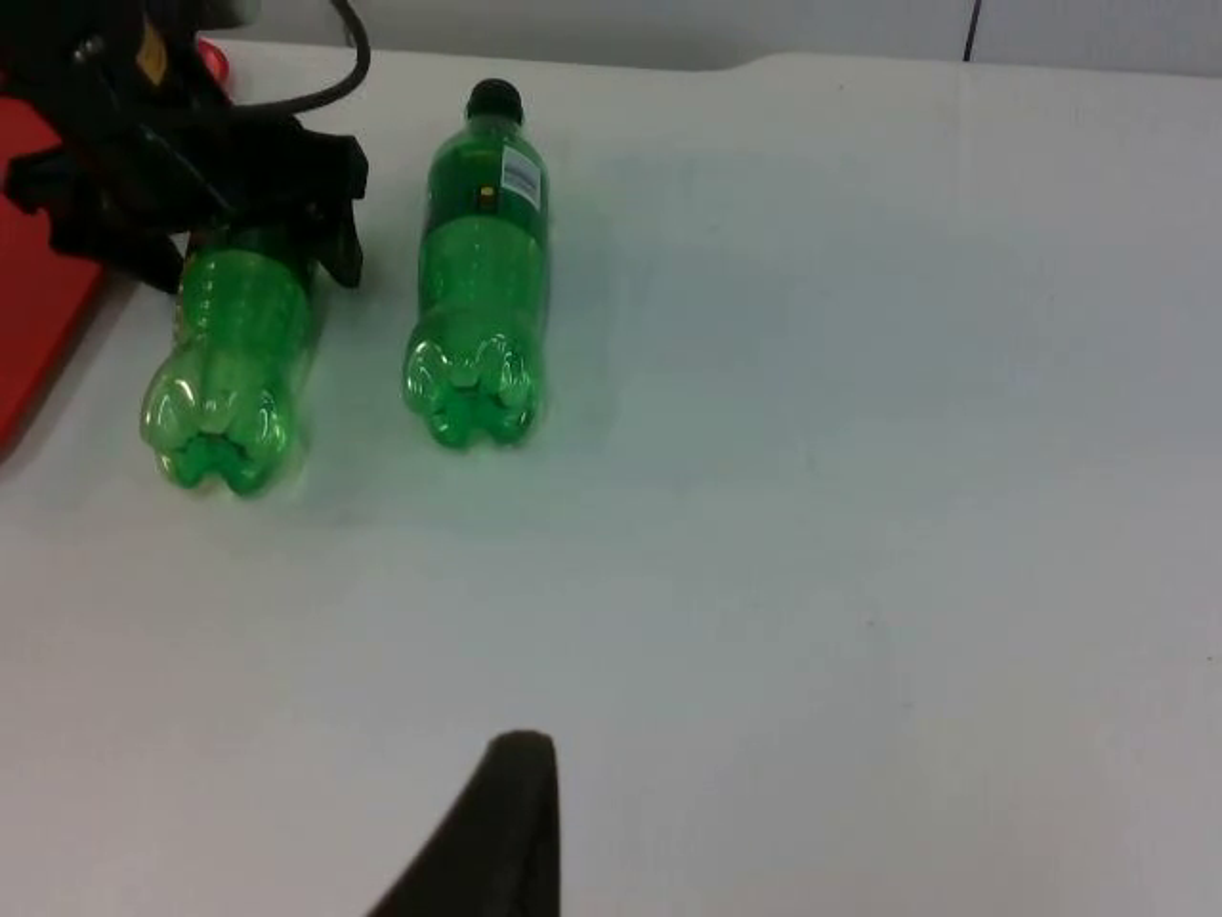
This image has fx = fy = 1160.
Prompt: Measure the width of the bottle at (472, 367) from the image. Write numbers in words.
Response: Six centimetres

